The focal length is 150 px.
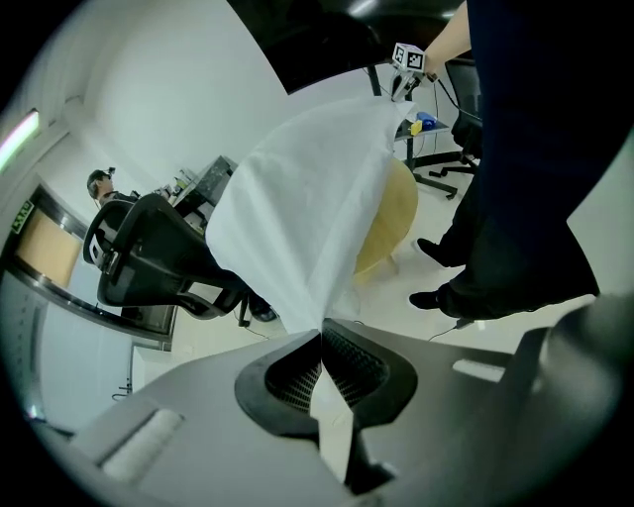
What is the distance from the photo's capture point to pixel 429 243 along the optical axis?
862mm

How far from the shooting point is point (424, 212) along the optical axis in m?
1.025

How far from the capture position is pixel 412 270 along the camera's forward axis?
34.80 inches

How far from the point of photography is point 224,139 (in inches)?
39.63

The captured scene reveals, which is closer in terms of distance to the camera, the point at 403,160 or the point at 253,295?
the point at 253,295

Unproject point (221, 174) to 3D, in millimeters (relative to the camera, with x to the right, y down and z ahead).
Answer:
(-873, -682, 1127)

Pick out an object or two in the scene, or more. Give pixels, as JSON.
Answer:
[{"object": "pillow", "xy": [297, 198]}, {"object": "cloth", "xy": [296, 218]}]

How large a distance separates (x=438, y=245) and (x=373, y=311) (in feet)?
1.941

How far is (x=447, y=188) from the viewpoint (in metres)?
0.939

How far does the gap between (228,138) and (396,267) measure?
5.610 feet

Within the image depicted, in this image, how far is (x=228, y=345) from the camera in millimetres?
1150

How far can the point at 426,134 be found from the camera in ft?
1.960

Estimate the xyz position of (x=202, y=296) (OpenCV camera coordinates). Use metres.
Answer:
(-0.577, 0.231, 0.620)

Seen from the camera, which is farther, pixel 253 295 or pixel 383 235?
pixel 253 295

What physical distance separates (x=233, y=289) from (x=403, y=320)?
99.3 centimetres

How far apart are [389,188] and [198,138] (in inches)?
64.37

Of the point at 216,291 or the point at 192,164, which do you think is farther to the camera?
the point at 192,164

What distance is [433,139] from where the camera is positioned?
3.258ft
